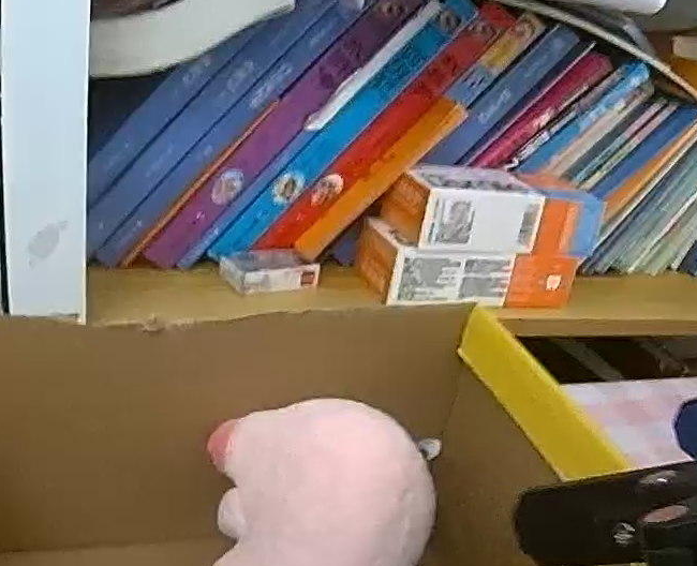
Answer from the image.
Q1. Which is closest to the camera between the pink plush pig at (321,527) and point (495,45)?
A1. the pink plush pig at (321,527)

Q2. Can you tell how much farther the camera is from point (248,136) than from point (394,514)?
A2. approx. 0.208 metres

Q3. How much further from the lens than point (298,556) is point (302,18)?
A3. approx. 0.209 metres

Q4. how far past point (413,502) is point (276,178), depth-wise
A4. approx. 0.215 metres

Q5. How far does the pink plush pig at (321,527) sit from point (394,514)?
A5. approx. 0.027 metres

Q6. How far is point (248,136) from point (413,502)?
A6. approx. 0.273 metres

